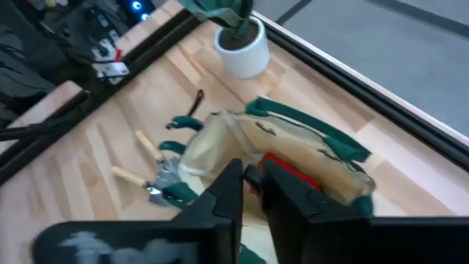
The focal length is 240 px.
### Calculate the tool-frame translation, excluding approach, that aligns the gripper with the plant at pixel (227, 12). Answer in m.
left 0.019 m and up 0.095 m

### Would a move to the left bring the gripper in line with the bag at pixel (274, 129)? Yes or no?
no

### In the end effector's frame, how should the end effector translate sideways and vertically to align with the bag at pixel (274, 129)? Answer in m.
right 0.036 m and down 0.039 m

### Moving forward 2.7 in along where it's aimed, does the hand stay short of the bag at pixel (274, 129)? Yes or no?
yes

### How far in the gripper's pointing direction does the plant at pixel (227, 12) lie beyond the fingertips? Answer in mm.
approx. 278 mm

